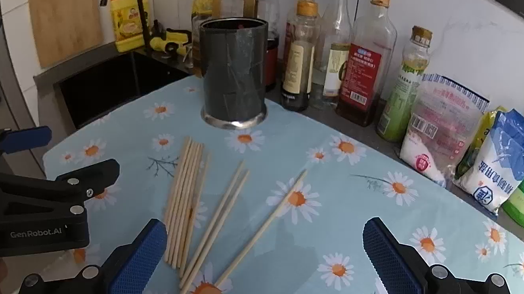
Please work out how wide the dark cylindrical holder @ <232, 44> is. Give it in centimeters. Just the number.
9.6
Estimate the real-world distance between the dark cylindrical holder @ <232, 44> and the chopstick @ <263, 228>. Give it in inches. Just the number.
9.4
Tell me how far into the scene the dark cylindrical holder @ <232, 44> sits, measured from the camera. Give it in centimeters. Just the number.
30.9
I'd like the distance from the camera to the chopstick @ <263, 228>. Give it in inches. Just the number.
10.2
